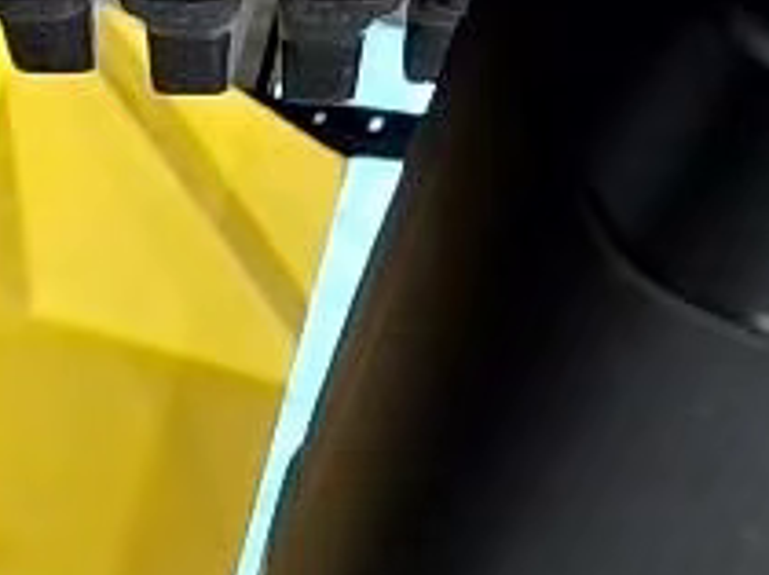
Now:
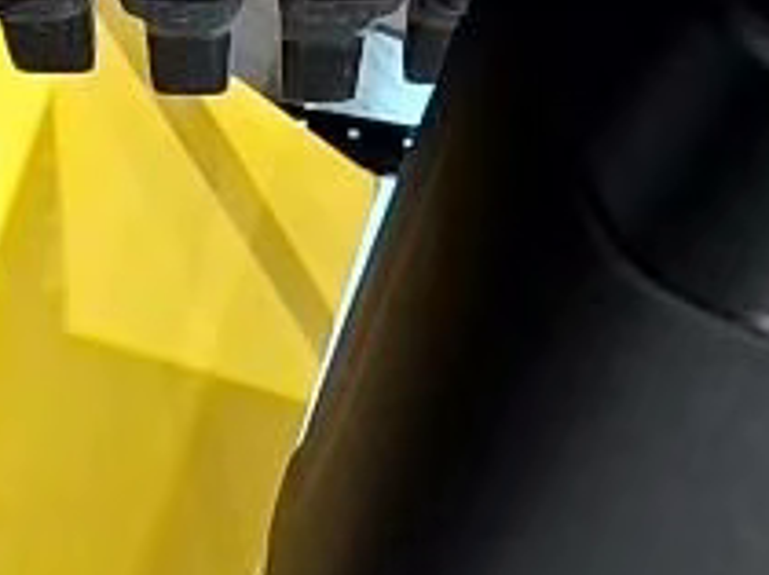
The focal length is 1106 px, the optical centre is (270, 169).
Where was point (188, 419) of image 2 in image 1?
[163, 403]
